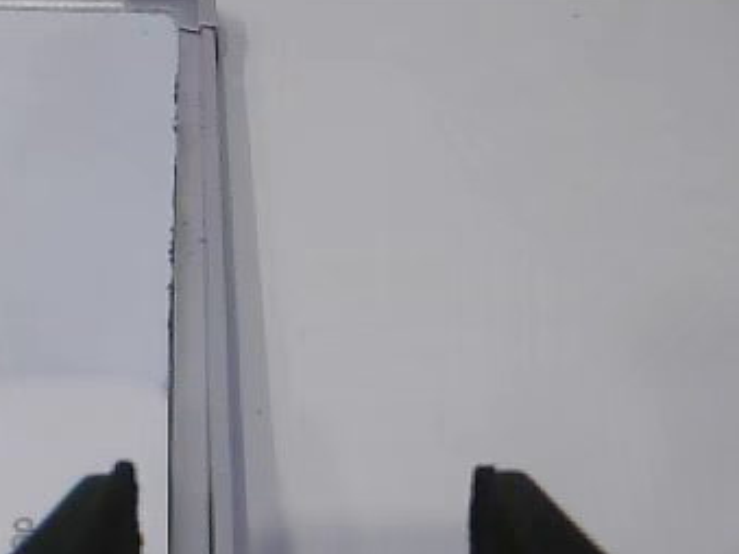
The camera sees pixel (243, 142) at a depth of 0.44 meters.
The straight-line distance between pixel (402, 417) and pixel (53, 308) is 0.12 meters.
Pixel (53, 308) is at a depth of 0.34 meters.
